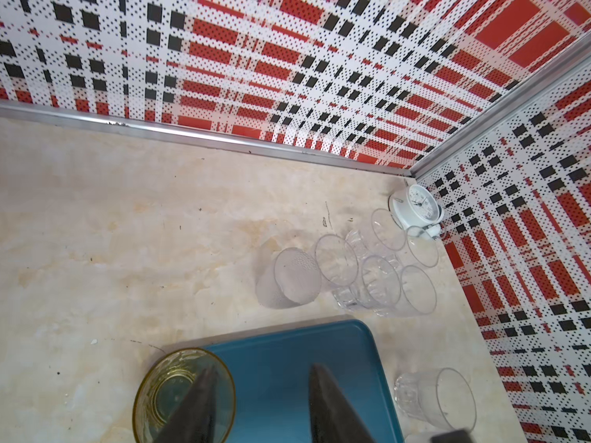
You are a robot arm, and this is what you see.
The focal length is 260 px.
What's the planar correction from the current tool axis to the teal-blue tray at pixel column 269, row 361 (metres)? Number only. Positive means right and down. (0.012, 0.258)
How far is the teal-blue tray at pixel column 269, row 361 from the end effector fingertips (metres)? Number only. 0.334
